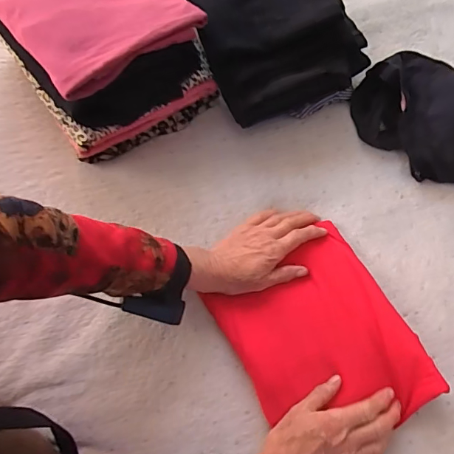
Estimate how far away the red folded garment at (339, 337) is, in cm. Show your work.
Edges: (298, 248), (405, 421)
Real span ≈ 23.5 cm
Apparent span = sqrt((405 - 298)^2 + (421 - 248)^2) = 203 px
Focal length ≈ 430 px
Depth = focal length * real span / apparent span = 430 * 23.5 / 203 = 49.8 cm
